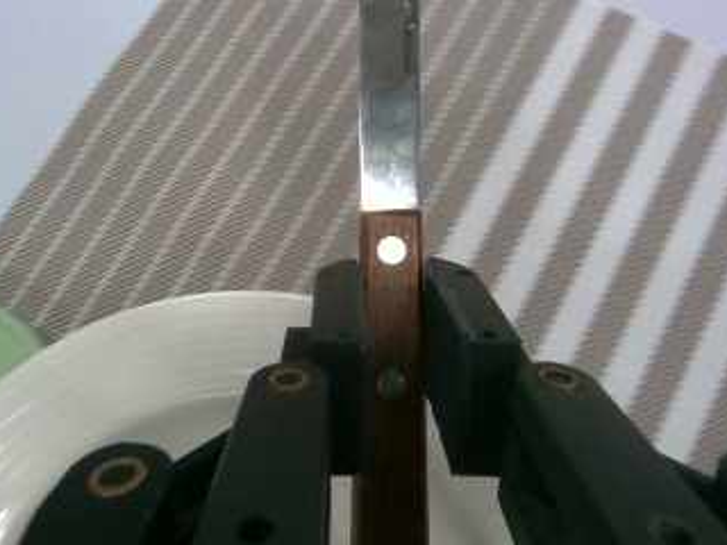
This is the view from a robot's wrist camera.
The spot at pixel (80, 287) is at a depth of 17.8cm.
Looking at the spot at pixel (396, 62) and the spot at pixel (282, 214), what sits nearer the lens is the spot at pixel (396, 62).
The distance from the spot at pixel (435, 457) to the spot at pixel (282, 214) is 9.9cm.
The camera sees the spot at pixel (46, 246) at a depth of 18.1cm.
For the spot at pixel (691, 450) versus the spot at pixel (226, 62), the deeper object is the spot at pixel (226, 62).
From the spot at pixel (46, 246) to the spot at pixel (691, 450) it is 23.5cm.
